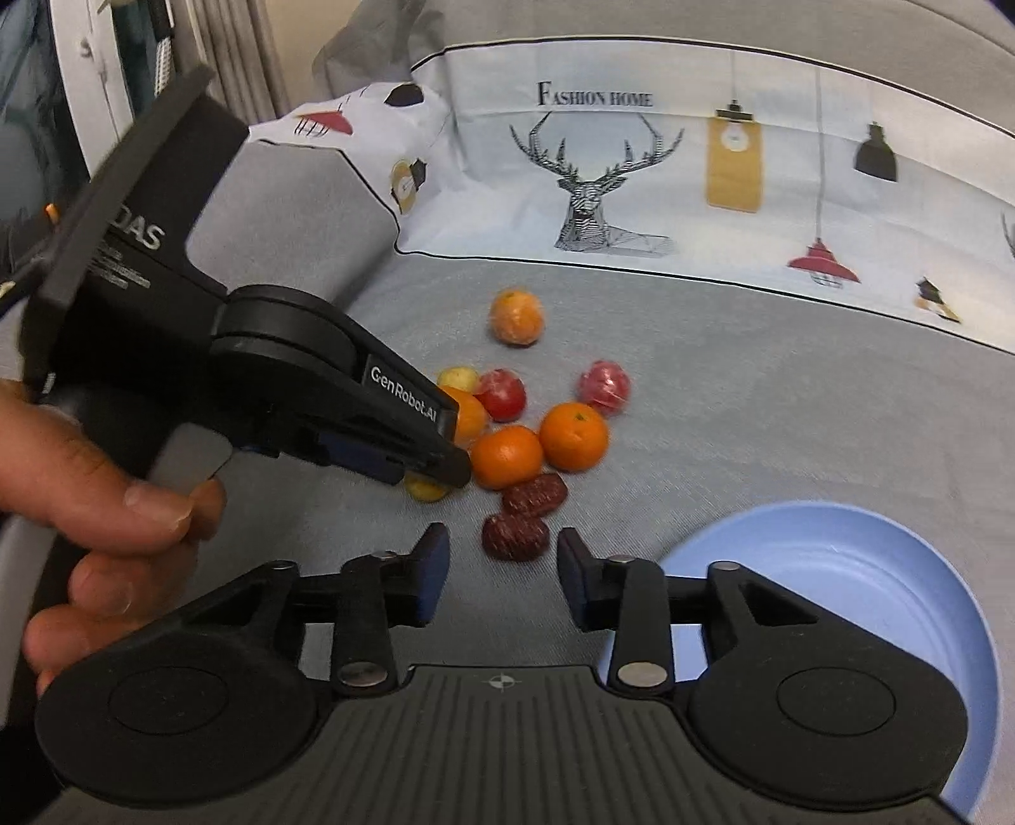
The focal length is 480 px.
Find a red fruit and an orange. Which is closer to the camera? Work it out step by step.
Red fruit: pixel (502, 391), depth ≈ 27.8 cm
Orange: pixel (572, 431), depth ≈ 24.2 cm
Depths: 24.2 < 27.8
Answer: orange
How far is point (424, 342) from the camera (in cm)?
35.9
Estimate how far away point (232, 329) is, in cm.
10.4
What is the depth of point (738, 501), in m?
0.227
